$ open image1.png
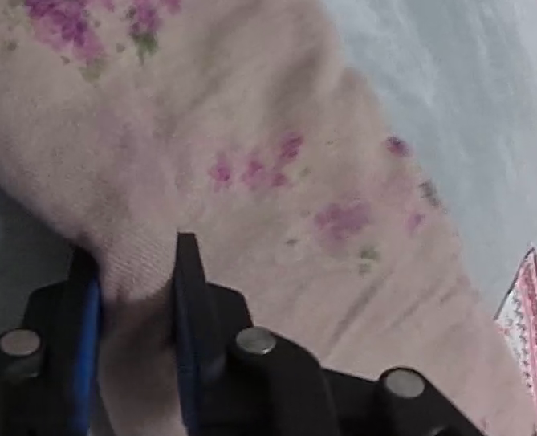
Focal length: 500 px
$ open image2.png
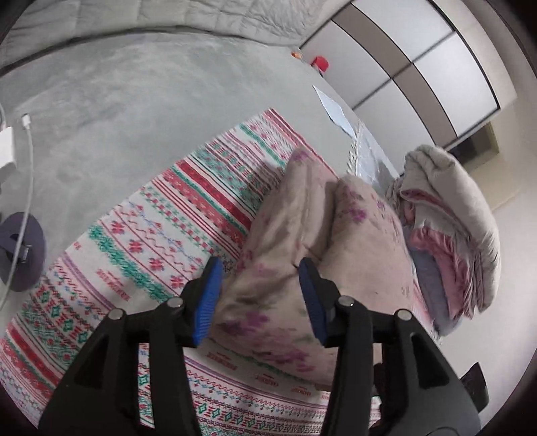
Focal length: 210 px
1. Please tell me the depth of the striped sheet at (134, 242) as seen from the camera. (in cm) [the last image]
18.2 cm
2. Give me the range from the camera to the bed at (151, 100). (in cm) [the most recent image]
26.3 cm
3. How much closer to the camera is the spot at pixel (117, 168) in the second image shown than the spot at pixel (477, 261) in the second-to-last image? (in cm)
9.5 cm
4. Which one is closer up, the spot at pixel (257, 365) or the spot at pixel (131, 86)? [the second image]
the spot at pixel (257, 365)
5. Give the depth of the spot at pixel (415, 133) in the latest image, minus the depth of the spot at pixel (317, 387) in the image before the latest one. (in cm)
145.9 cm
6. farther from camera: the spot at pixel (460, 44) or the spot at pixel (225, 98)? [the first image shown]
the spot at pixel (460, 44)
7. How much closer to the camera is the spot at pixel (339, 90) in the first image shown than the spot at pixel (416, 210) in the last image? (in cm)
43.8 cm
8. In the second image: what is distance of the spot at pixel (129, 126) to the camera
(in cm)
22.4 cm
